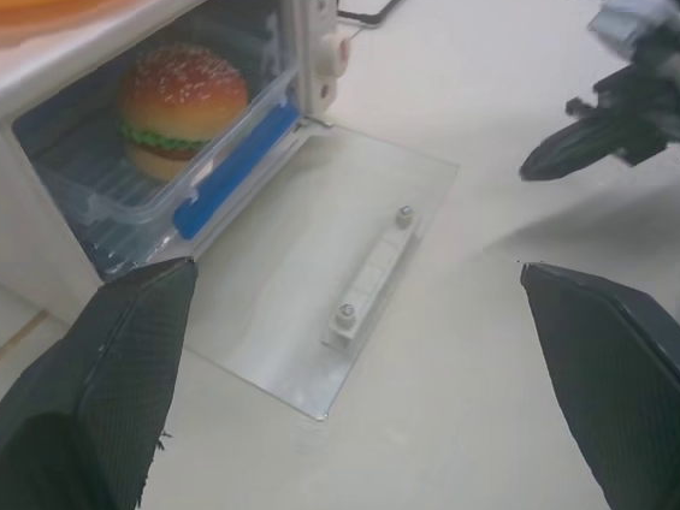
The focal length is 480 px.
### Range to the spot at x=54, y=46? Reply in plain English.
The spot at x=54, y=46 lies at roughly 0.178 metres from the camera.

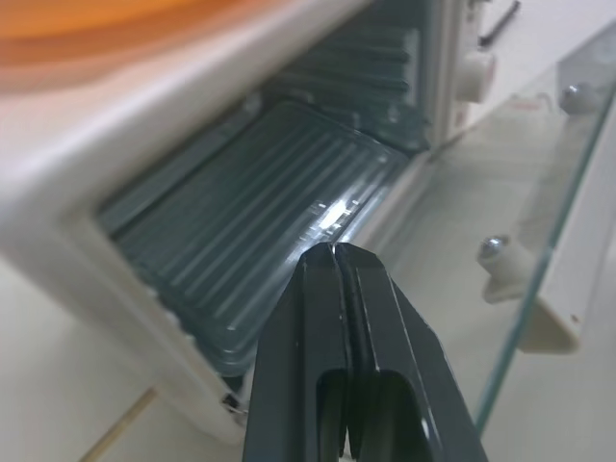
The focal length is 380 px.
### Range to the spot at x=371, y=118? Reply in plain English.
The spot at x=371, y=118 lies at roughly 0.292 metres from the camera.

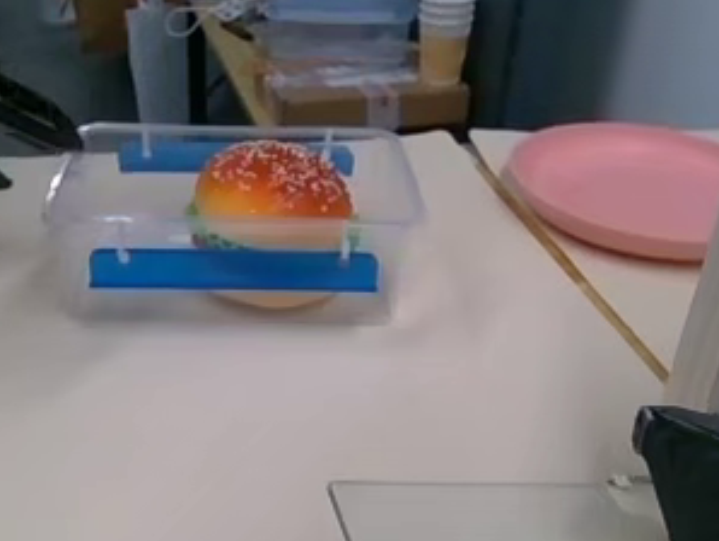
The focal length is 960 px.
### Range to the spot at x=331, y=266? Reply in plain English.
The spot at x=331, y=266 lies at roughly 0.488 metres from the camera.

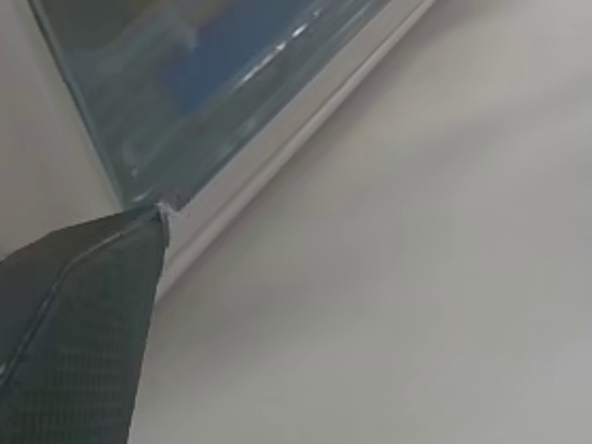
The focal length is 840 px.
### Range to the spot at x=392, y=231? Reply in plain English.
The spot at x=392, y=231 lies at roughly 0.328 metres from the camera.

